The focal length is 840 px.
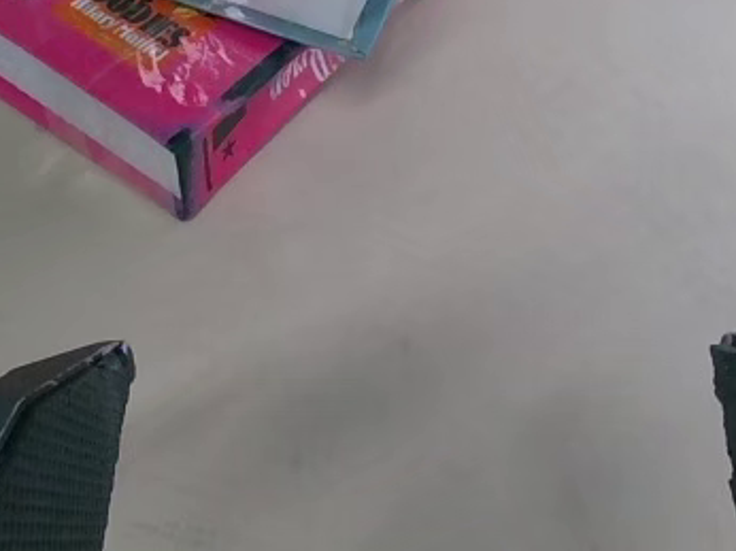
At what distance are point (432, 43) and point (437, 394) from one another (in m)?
0.098

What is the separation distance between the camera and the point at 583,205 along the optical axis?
0.660 ft

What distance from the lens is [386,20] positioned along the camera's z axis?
0.224m

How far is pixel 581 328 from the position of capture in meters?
0.183

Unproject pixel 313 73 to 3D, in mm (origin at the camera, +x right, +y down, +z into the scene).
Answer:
(-14, -50, 211)

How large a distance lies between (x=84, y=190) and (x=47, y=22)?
0.043 metres

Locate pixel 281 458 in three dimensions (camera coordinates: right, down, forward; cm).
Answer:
(-1.6, 3.4, 15.9)

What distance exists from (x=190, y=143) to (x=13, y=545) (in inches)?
5.00

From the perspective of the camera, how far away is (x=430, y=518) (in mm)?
156

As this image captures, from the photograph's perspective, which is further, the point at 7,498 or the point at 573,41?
the point at 573,41

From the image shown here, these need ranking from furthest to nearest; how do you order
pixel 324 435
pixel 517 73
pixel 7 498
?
pixel 517 73
pixel 324 435
pixel 7 498

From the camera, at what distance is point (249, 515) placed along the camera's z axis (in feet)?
0.500

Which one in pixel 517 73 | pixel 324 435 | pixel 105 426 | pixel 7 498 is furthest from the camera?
pixel 517 73

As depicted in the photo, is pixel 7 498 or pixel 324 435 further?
pixel 324 435

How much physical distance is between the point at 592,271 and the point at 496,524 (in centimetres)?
6.4

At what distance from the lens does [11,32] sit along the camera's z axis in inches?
7.55

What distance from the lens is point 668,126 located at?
21.6 cm

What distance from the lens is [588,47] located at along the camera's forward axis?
228 millimetres

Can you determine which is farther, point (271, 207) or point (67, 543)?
point (271, 207)

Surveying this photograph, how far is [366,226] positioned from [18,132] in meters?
0.082

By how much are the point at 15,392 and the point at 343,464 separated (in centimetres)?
9.1

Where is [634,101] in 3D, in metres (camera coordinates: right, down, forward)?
(0.068, -0.045, 0.219)

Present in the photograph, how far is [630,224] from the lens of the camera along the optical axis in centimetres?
20.0
